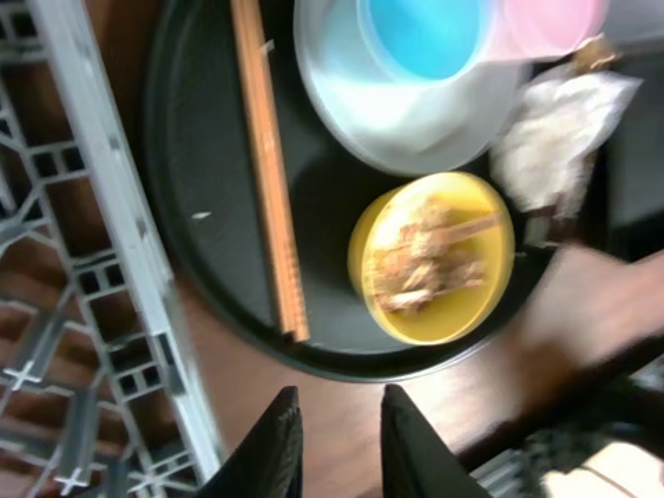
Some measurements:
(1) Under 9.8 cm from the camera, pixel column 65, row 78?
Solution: no
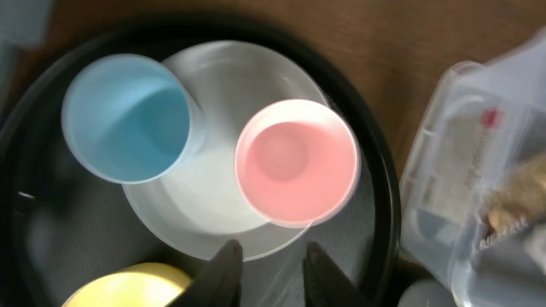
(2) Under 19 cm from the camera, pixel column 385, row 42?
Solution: no
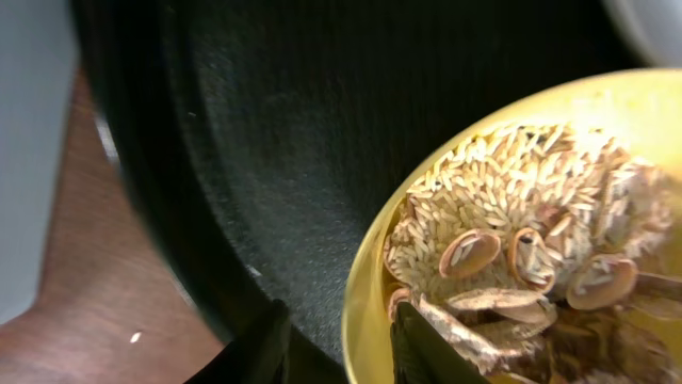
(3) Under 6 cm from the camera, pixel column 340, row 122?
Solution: no
